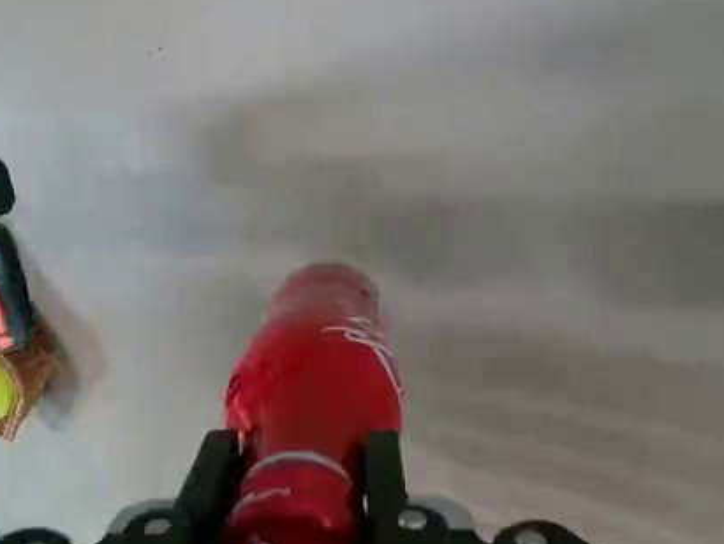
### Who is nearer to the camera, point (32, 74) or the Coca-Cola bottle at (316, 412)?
The Coca-Cola bottle at (316, 412)

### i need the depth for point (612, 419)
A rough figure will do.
0.39 m

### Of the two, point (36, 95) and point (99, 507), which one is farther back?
Point (99, 507)

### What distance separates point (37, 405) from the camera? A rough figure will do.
0.95 m

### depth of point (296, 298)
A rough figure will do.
0.21 m

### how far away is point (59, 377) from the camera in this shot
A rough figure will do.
0.86 m

